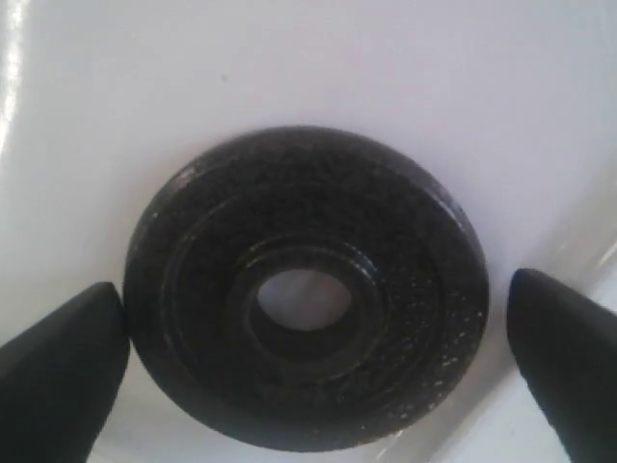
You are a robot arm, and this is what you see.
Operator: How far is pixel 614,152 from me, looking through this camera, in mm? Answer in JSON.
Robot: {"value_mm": 115}
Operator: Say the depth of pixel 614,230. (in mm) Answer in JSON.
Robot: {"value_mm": 120}
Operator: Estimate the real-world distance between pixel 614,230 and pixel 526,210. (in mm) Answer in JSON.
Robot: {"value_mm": 23}
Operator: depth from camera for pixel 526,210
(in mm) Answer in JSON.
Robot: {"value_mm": 119}
